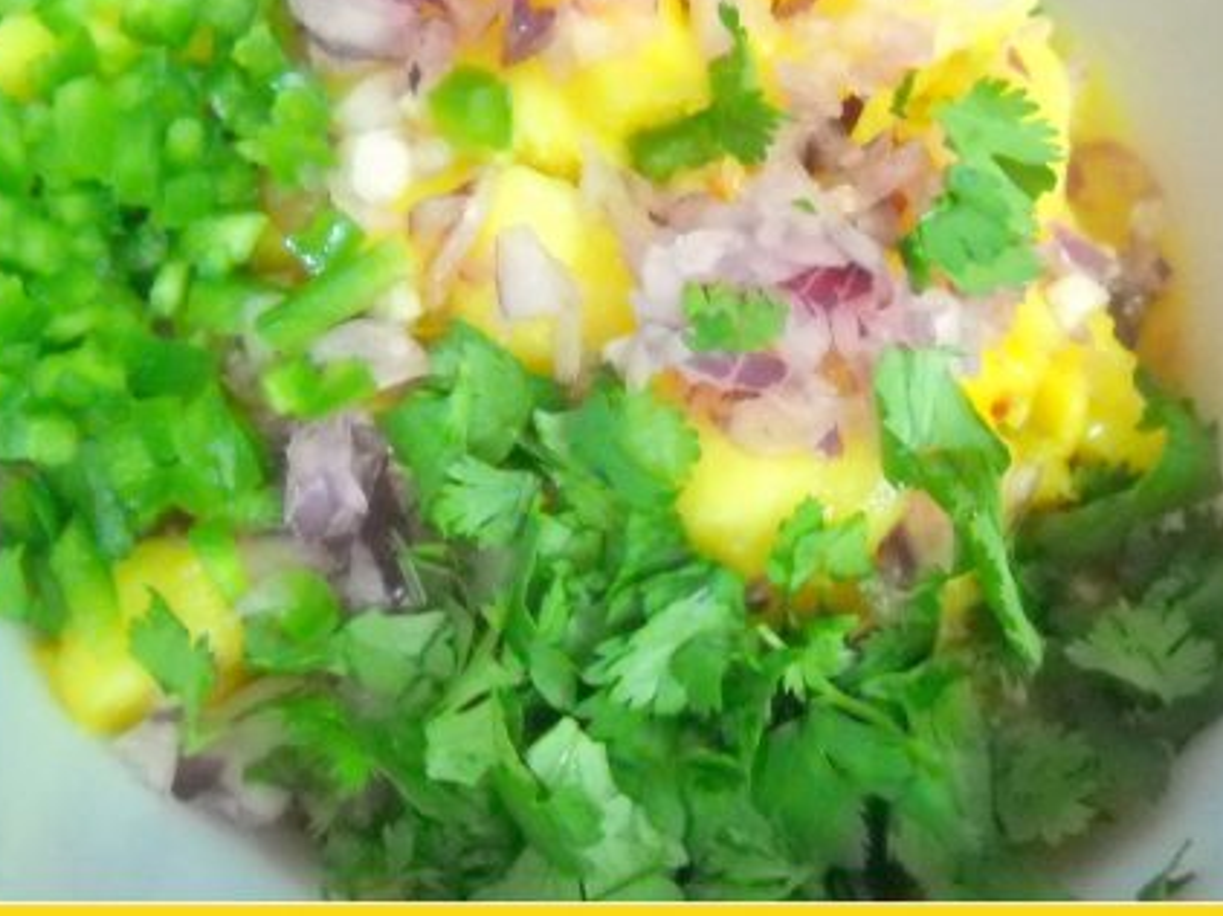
What depth would a depth sensor at the camera report for the yellow fruit chunk at <772, 494>?
(a) 57 cm
(b) 28 cm
(c) 82 cm
(d) 40 cm
(b)
Distance of the cilantro sprig at <986, 192> from the lens?
(a) 61 cm
(b) 129 cm
(c) 29 cm
(d) 14 cm
(c)
Estimate the actual length of the cilantro sprig at <986, 192>. (Unit: cm) Roughly is fine.
2 cm
